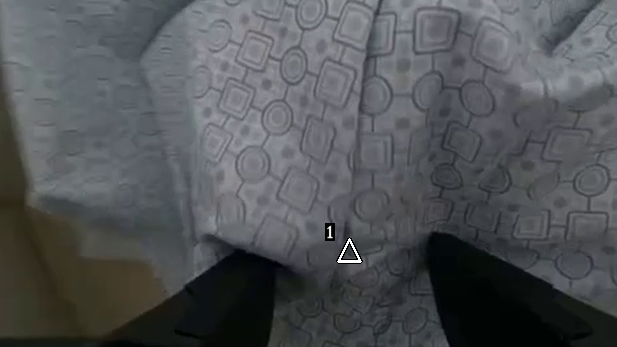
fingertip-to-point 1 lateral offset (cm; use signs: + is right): -0.2
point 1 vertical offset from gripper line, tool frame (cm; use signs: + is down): -0.8
